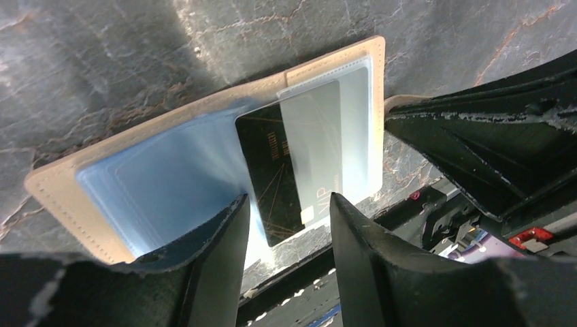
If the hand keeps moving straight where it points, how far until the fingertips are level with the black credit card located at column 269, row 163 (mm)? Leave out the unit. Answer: 10
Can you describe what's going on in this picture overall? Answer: Two dark gripper fingers reach over a shallow tan-edged tray with a pale bluish inside, where a flat dark and light grey item lies. The tray sits on a grey, veined surface that looks like stone. On the right is a black object that looks like an open bag or case, with some colourful things near it.
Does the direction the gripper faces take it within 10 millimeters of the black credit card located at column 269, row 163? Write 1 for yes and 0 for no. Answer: 0
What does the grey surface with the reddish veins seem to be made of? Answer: Stone, or something marble-patterned
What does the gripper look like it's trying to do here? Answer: Handle a flat item in a tray
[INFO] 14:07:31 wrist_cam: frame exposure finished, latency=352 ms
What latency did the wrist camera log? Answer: 352 ms
